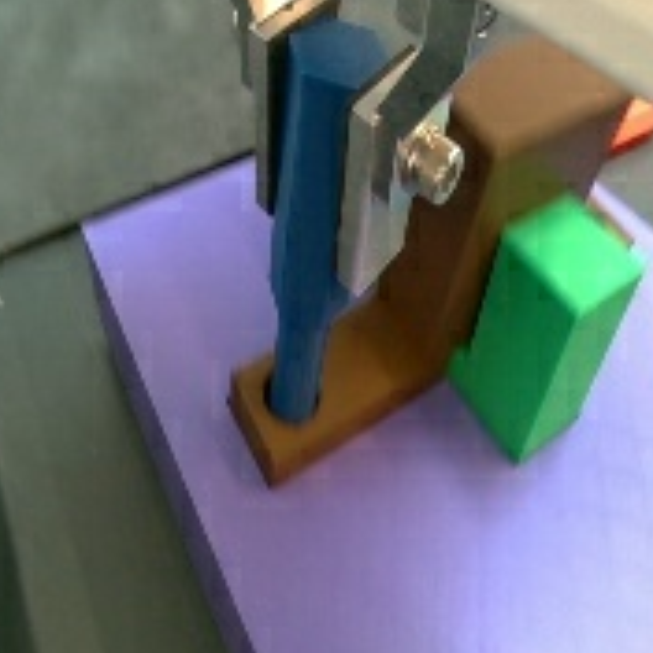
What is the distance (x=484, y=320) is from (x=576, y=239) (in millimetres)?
34

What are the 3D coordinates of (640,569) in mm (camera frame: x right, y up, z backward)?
(95, -56, -182)

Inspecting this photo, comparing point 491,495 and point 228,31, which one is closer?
point 491,495

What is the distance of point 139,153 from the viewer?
1.138 ft

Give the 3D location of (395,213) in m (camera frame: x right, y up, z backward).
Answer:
(0.015, 0.018, -0.126)

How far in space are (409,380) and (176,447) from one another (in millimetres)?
82

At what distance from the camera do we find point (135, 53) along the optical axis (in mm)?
345

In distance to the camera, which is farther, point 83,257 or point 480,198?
point 83,257

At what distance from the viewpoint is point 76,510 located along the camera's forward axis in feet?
0.774

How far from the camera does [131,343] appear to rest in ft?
0.716

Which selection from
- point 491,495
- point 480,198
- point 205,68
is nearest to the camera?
point 480,198

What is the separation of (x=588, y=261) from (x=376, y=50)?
0.088 metres

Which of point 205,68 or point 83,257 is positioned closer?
point 83,257

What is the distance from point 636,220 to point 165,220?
220mm

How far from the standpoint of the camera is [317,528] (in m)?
0.181

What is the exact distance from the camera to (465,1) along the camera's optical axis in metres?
0.098

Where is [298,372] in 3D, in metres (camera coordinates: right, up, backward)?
(-0.008, -0.010, -0.172)

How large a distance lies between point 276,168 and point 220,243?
0.388ft

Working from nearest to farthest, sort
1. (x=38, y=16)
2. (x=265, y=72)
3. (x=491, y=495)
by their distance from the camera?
(x=265, y=72), (x=491, y=495), (x=38, y=16)

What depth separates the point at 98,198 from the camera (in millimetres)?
336

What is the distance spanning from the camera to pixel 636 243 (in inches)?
10.74

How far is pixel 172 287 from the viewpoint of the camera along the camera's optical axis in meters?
0.236

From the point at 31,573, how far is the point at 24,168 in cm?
18.0
